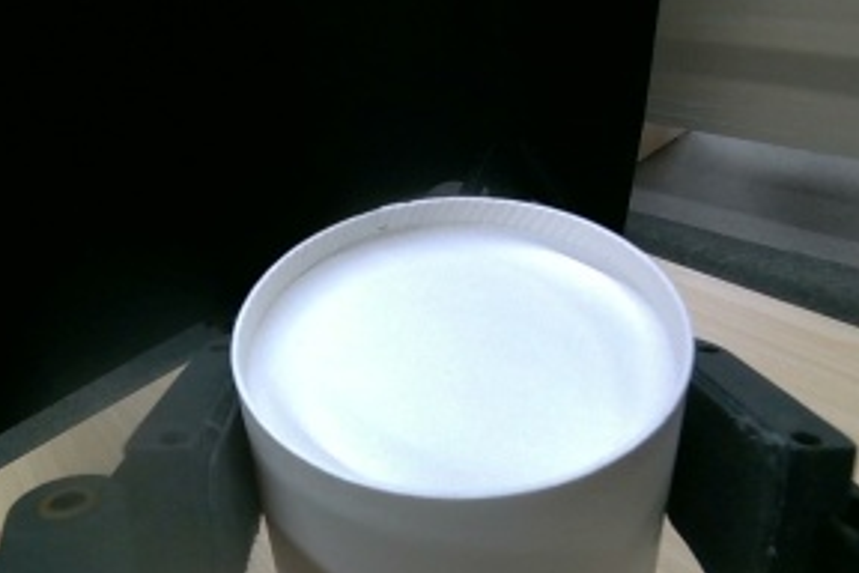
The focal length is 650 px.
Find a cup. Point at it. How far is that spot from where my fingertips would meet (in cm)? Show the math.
Where the fingertips would meet: pixel (449, 371), depth ≈ 11.2 cm
Cup: pixel (463, 353), depth ≈ 8.0 cm
Forward = object depth - fingertip depth = 8.0 - 11.2 = -3.2 cm
Right of the fingertips ≈ -0.1 cm
Down from the fingertips ≈ -0.4 cm
Distance = √(forward² + right² + down²) = √((-3.2)² + (-0.1)² + (-0.4)²) = 3.2 cm
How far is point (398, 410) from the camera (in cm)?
7.5
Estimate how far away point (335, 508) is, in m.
0.068
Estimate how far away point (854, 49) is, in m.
1.298
